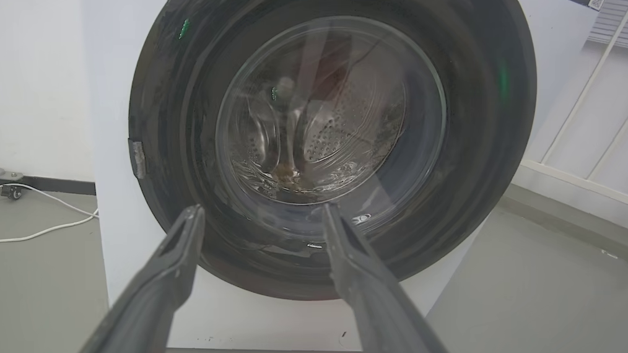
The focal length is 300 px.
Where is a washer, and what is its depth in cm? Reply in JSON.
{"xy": [311, 93], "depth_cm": 41.1}
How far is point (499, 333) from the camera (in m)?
0.788
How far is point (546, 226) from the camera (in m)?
1.384
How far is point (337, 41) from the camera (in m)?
0.357
